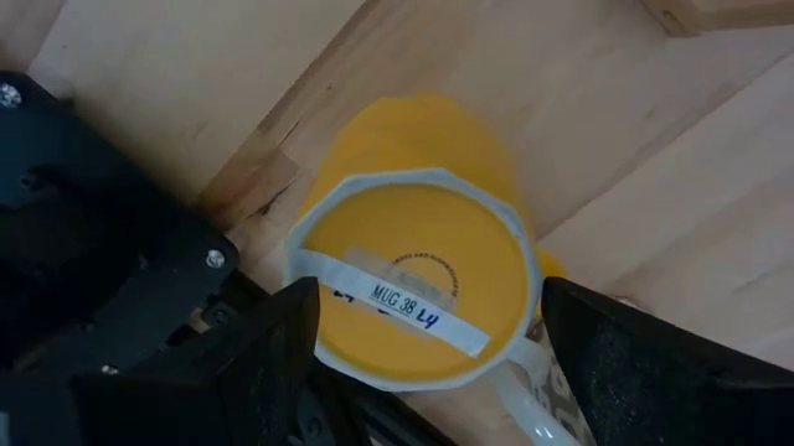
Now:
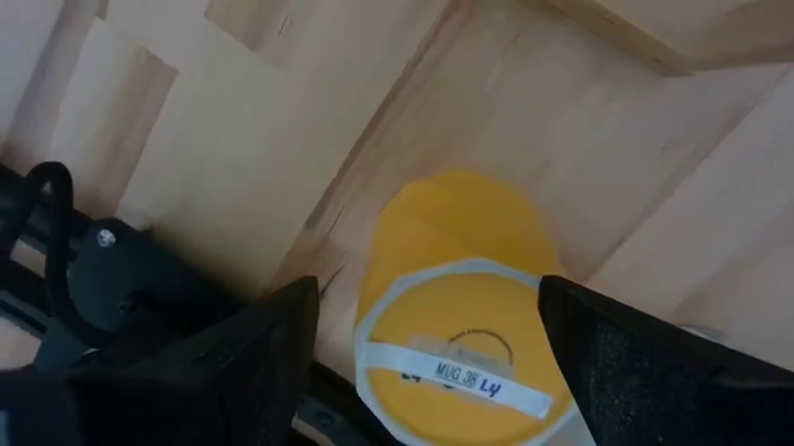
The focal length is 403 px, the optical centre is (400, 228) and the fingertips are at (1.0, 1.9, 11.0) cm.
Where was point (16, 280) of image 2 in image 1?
out of view
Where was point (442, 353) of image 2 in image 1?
[382, 274]
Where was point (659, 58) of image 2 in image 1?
[670, 11]
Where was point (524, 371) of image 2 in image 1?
[466, 306]
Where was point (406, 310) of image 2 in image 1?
[353, 219]
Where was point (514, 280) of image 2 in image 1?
[474, 200]
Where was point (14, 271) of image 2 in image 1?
out of view
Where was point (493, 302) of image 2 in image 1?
[446, 227]
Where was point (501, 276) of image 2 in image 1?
[461, 194]
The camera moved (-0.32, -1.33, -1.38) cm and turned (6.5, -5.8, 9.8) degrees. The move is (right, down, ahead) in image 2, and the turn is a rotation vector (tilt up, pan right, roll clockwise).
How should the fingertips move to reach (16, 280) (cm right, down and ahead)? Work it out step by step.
Match in image 1: out of view, so can't triangulate
Depth by eye ≈ 23.0 cm
Right of the camera ≈ -22.2 cm
Down from the camera ≈ 3.0 cm
Offset = (right, down, depth) − fingertips = (-22.2, 3.0, 23.0) − (1.0, 1.9, 11.0) = (-23.2, 1.1, 12.0) cm
Would closing now pinch that exact spot? no
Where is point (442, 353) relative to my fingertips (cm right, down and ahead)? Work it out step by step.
Match in image 1: (382, 274)
Lens distortion: small
With the camera's turn undone = (382, 274) rotated by (-6.5, 5.8, -9.8) degrees = (435, 320)
Disparity in y = 320 − 353 = -33 px
Pixels from centre = 320 − 228 = 92 px
Depth = (focal length × move down − pixels from centre × move ahead) / disparity = (403 × (-1.33) − 92 × (-1.38)) / (-33) = (-535.99 − (-126.96)) / (-33) = -409.03 / (-33) = 12.4 cm
Right of the camera = (x − centre x) × depth / focal length = (442 − 400) × 12.4 / 403 = 1.3 cm
Down from the camera = (y − centre y) × depth / focal length = (353 − 228) × 12.4 / 403 = 3.8 cm
Offset = (right, down, depth) − fingertips = (1.3, 3.8, 12.4) − (1.0, 1.9, 11.0) = (0.3, 1.9, 1.4) cm
Would closing now pinch that exact spot? no
